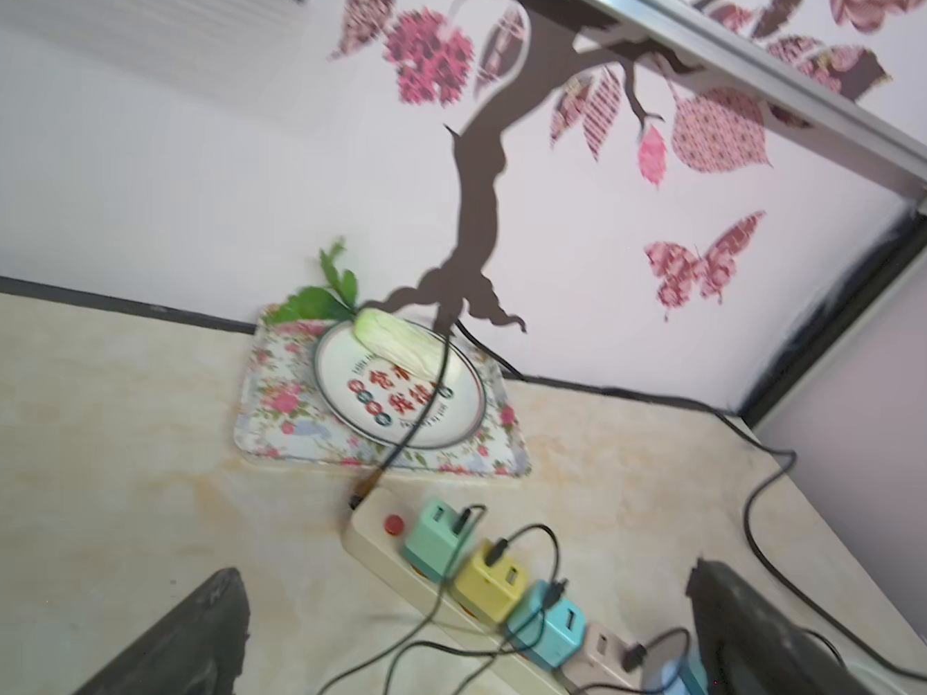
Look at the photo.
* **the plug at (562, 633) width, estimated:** 4.6 cm
